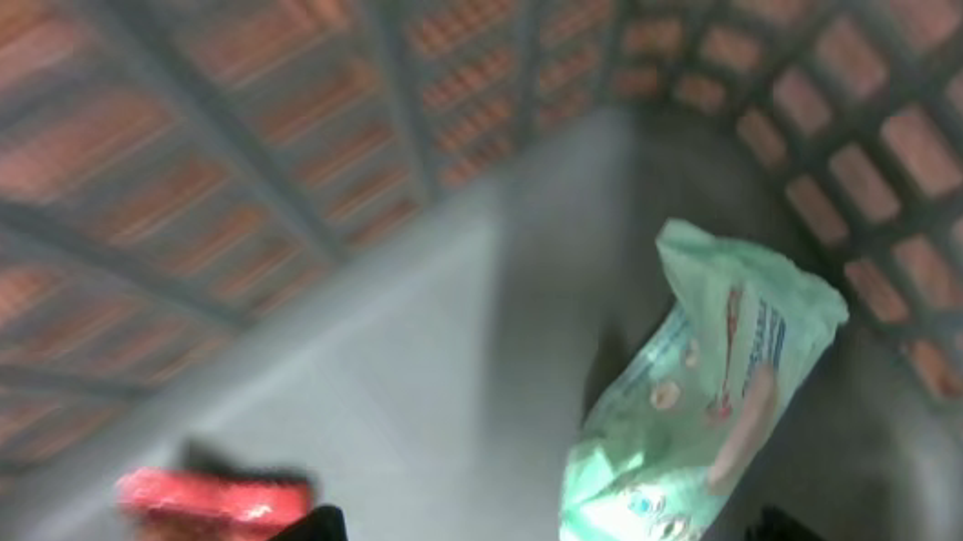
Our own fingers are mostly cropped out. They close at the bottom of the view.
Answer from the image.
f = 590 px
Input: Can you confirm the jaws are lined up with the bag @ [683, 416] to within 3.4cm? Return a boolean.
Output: False
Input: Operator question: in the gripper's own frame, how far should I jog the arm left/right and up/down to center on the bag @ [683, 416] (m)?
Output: Right 0.043m, then down 0.032m.
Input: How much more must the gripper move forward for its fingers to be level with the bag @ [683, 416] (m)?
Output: Roughly 0.081m.
